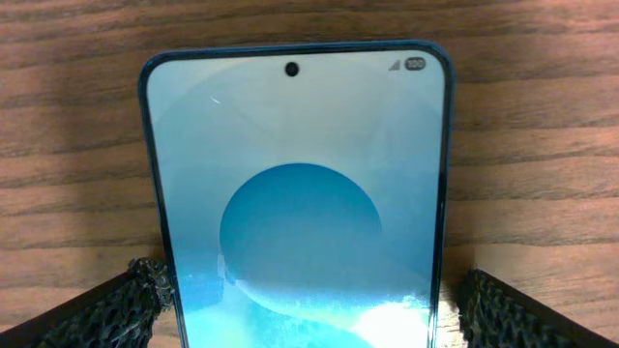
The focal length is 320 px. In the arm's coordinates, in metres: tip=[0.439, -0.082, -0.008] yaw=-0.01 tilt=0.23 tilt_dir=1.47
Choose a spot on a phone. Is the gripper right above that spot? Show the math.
Phone: pixel (297, 130)
Where the gripper would land: (308, 285)
Gap right in the image ≈ -0.003 m
Gap up in the image ≈ 0.047 m
Image right, in the arm's axes = (cos(yaw), sin(yaw)) = (cos(-0.01), sin(-0.01)) = (1.000, -0.010)
Image up, in the arm's axes = (-sin(yaw), cos(yaw)) = (0.010, 1.000)
Move = gap right * image right + gap up * image up = -0.003 * (1.000, -0.010) + 0.047 * (0.010, 1.000) = (-0.003, 0.047) m
Goal = tip + move = (0.439, -0.082) + (-0.003, 0.047) = (0.436, -0.035) m
Length of the move = sqrt((-0.003)^2 + 0.047^2) = 0.047 m
Lined up (within 0.02 m)? 0.047 >= 0.02, so no
